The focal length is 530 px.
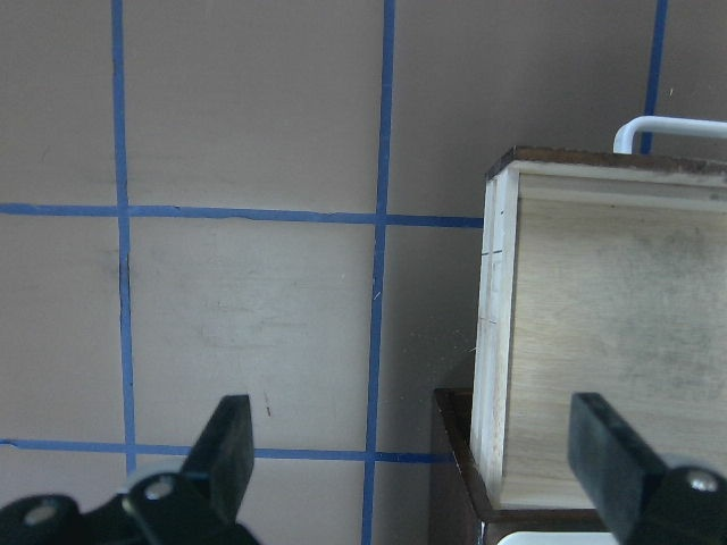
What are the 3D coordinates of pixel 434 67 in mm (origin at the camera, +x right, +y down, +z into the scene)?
(55, -183, 476)

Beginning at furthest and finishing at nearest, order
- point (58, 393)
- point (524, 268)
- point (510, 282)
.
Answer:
point (58, 393) → point (524, 268) → point (510, 282)

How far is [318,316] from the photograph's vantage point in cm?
51.0

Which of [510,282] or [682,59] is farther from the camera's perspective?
[682,59]

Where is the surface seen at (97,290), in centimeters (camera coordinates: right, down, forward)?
(-26.2, 1.8, 50.5)

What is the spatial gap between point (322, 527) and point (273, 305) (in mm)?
236

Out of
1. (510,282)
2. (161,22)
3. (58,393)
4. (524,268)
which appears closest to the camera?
(510,282)

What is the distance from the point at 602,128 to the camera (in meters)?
0.485

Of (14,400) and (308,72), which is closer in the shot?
(308,72)

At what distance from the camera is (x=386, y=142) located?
19.12 inches

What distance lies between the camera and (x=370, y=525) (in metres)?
0.544

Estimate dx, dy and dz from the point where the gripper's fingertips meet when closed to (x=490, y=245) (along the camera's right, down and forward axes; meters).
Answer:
(0.074, -0.057, 0.228)

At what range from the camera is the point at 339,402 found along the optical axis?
0.523 m

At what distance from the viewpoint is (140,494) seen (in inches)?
3.77

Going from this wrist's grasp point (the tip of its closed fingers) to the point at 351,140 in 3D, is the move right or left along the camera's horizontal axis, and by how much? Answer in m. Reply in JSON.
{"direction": "left", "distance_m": 0.031}

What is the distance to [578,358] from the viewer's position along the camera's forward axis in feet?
1.302

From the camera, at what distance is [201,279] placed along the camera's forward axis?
1.654 ft

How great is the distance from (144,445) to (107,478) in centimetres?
5.4

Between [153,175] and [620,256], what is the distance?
1.332 ft

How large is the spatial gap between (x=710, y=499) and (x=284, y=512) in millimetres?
517

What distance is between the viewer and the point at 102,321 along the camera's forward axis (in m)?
0.510

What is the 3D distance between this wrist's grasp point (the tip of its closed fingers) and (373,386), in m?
0.370

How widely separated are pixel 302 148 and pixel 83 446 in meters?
0.369

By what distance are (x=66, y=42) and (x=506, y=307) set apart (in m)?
0.443

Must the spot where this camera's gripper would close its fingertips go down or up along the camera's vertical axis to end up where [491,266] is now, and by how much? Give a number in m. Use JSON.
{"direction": "up", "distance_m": 0.042}

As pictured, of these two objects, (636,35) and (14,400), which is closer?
(636,35)

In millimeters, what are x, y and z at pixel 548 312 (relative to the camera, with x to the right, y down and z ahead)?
(131, 31, 398)
